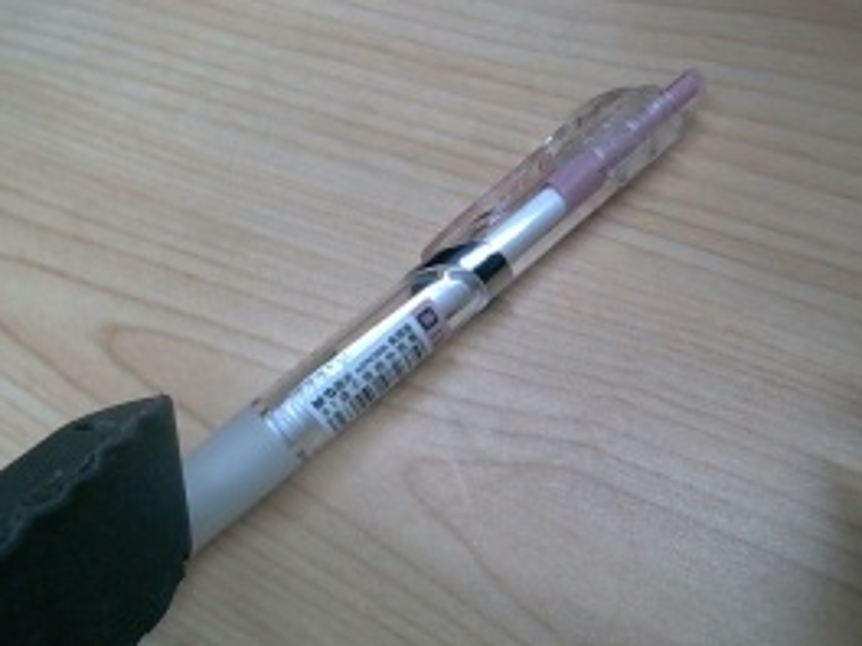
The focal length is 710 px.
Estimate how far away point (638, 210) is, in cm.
12.3
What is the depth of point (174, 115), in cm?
14.3
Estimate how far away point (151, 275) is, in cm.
12.5
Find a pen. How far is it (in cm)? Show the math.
Pixel: (618, 132)
Edges: (408, 270), (458, 327)
Size in the image = √((458 − 408)² + (327 − 270)²) = 76 px
Actual size ≈ 1.2 cm
Depth = focal length × actual size / size in the image = 710 × 1.2 / 76 = 11.2 cm
